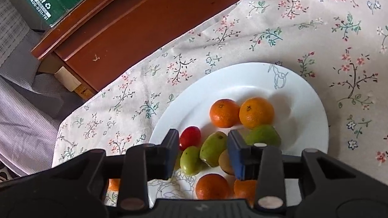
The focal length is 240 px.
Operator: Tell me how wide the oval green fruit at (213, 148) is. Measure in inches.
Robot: About 0.8 in.
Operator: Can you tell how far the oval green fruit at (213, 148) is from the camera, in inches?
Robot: I'd say 8.5 in.
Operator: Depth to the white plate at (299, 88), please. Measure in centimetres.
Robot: I'd estimate 22.5 cm.
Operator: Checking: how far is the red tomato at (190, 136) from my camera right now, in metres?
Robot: Close to 0.250 m.
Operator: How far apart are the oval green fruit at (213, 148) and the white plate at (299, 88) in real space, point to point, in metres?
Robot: I get 0.104 m.
